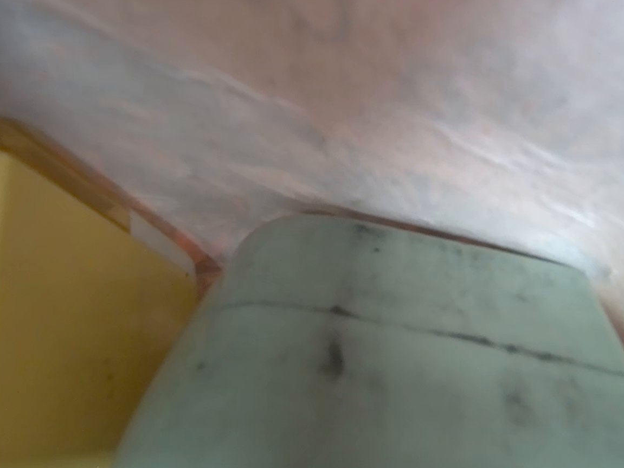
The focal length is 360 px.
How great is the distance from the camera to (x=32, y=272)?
0.088 meters

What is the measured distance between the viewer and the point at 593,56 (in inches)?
1.87

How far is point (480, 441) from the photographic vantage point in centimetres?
6.1

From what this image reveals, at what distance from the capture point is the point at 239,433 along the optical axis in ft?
0.210

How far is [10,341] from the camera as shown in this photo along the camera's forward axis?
3.19 inches

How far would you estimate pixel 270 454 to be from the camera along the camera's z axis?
62mm

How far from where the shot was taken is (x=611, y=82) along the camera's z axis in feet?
0.157

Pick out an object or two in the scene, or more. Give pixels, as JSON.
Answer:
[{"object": "green sharpener", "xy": [391, 404]}]
